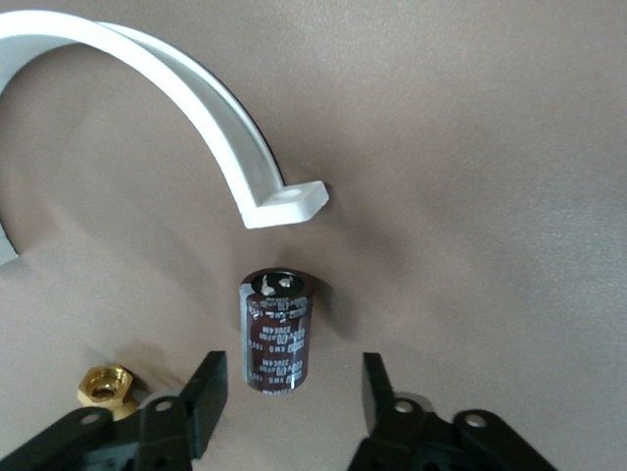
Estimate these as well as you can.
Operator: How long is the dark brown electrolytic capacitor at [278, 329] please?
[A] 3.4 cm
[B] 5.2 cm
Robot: B
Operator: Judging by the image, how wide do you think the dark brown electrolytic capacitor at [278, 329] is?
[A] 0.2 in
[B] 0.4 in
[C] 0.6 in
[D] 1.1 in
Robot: D
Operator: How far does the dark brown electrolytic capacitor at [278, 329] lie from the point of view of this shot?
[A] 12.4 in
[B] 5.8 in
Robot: B
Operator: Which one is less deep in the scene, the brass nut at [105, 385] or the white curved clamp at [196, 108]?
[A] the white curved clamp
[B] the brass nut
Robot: A
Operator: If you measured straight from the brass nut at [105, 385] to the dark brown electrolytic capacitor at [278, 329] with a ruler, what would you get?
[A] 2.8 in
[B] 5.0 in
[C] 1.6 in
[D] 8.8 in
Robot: B
